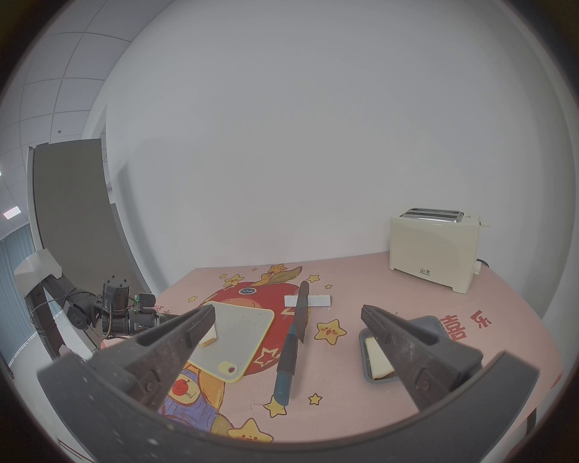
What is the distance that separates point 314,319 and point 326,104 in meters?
0.60

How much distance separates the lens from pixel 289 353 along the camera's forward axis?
195mm

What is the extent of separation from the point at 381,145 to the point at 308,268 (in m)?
0.47

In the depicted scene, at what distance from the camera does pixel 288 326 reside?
1.009 ft

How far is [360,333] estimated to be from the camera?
239 mm

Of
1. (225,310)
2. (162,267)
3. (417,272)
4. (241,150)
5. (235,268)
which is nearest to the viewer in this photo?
(417,272)

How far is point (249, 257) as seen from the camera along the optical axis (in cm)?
64.7

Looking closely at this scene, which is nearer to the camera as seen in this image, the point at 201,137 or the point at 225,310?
the point at 225,310

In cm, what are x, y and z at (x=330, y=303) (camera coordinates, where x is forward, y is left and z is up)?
(33.6, -9.7, -16.4)

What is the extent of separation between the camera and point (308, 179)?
492 mm

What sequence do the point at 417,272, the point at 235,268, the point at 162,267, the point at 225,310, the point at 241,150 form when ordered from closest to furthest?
the point at 417,272 < the point at 225,310 < the point at 241,150 < the point at 235,268 < the point at 162,267

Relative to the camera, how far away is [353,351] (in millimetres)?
217

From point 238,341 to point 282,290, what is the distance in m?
0.19

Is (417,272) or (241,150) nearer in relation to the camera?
(417,272)

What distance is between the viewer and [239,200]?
57.6cm

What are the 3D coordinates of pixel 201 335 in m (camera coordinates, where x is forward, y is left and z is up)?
(0.076, 0.052, -0.062)

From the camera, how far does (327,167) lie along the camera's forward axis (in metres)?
0.47

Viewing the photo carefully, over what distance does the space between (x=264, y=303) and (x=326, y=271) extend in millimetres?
217

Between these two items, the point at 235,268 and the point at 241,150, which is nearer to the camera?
the point at 241,150

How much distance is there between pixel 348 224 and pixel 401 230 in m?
0.18

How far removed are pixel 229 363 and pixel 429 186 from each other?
0.72 metres

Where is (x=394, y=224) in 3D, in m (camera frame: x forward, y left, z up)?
(0.351, -0.269, 0.019)

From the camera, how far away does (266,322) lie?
1.083 ft
